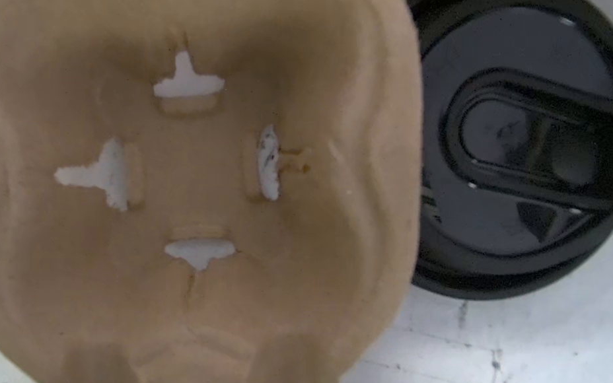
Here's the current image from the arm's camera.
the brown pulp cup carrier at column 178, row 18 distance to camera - 0.11 metres
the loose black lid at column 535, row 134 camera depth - 0.14 metres
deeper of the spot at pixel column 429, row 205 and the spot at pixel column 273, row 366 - the spot at pixel column 429, row 205
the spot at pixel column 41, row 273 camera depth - 0.10 metres
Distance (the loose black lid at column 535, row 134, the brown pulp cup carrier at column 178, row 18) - 0.10 metres
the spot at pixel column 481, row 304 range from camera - 0.15 metres
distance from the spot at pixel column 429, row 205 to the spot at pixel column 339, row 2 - 0.06 metres
